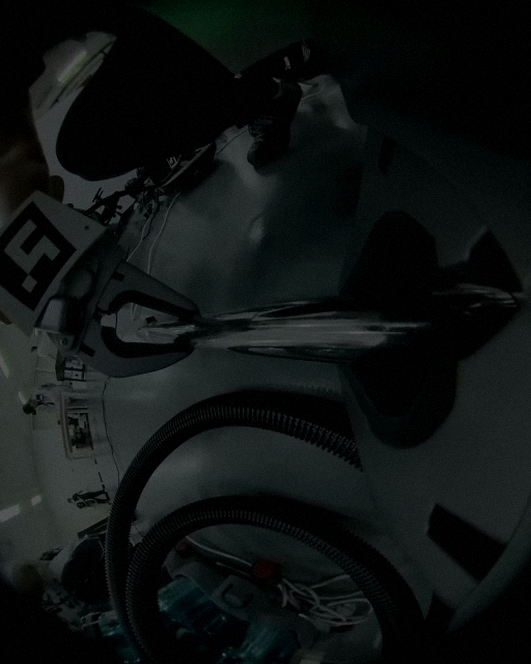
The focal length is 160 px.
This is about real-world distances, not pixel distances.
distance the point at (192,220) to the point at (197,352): 39.7 cm
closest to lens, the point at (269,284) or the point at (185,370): the point at (269,284)
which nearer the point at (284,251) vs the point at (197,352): the point at (284,251)
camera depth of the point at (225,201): 31.0 cm
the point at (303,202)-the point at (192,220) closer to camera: the point at (303,202)
